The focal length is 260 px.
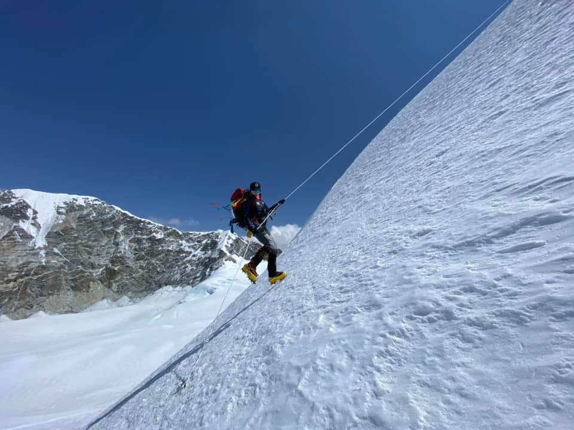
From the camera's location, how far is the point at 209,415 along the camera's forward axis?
11.0 feet

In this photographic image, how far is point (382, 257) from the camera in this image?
3785mm

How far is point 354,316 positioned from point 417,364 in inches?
38.8

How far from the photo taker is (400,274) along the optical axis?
3.06m

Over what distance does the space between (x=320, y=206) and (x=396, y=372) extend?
8.90 m

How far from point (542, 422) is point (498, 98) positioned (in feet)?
22.0

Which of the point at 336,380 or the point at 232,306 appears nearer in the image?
the point at 336,380

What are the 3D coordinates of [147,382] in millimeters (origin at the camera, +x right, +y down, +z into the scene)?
(-3915, 4703, 7277)

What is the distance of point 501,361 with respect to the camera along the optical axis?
1625mm

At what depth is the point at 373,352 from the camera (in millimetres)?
2352

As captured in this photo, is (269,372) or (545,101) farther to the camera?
(545,101)

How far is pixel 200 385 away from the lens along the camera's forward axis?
14.1ft

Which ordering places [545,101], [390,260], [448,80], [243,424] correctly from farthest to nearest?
[448,80]
[545,101]
[390,260]
[243,424]

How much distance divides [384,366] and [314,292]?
2.22 meters

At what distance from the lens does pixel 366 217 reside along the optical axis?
19.1 ft

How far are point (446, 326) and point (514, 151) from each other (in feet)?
10.1

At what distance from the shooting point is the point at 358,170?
416 inches

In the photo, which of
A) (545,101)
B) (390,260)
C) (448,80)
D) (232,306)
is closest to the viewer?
(390,260)

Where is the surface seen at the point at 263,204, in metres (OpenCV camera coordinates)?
(-0.58, -0.27, 6.58)

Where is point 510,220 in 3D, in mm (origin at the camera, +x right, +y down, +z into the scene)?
(2221, 56, 2574)

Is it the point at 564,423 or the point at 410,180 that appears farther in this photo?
the point at 410,180

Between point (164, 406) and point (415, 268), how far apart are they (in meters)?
5.01

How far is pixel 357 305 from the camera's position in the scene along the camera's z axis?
3133 millimetres
